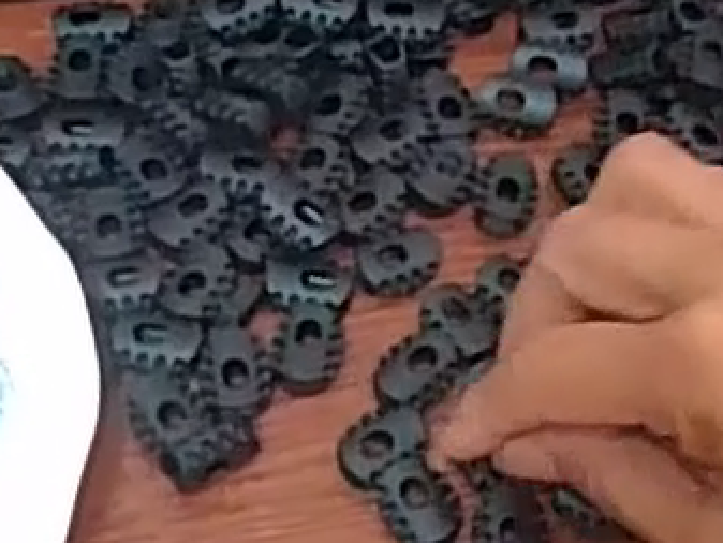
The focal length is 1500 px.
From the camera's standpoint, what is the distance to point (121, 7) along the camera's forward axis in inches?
16.86

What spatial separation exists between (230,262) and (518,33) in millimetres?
111

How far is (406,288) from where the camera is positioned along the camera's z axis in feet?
1.277

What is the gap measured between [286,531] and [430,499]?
0.036m

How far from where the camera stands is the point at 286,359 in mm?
375

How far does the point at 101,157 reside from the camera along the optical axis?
1.314 ft

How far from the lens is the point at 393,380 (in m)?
0.373

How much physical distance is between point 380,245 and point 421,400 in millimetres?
46

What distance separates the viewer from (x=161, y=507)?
0.365 meters

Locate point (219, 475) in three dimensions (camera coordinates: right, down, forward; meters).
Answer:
(-0.033, 0.048, 0.360)

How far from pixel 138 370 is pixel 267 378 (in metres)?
0.031

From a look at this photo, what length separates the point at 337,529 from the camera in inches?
14.44

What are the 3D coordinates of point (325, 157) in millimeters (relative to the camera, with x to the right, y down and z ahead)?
(-10, -31, 404)

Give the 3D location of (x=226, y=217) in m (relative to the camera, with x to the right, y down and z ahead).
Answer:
(-0.035, -0.014, 0.395)

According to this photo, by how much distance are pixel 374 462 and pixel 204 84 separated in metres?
0.115

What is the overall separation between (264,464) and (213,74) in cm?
10.8

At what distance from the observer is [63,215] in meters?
0.392

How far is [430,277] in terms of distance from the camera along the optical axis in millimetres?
391
